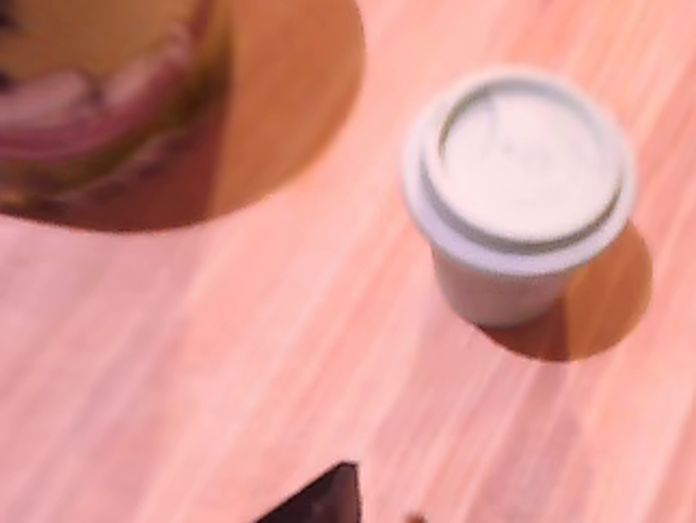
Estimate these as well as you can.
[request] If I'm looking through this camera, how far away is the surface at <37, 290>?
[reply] 18.4 centimetres
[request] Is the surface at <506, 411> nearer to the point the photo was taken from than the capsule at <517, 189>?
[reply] nope
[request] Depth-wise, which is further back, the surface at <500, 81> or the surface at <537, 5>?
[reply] the surface at <537, 5>
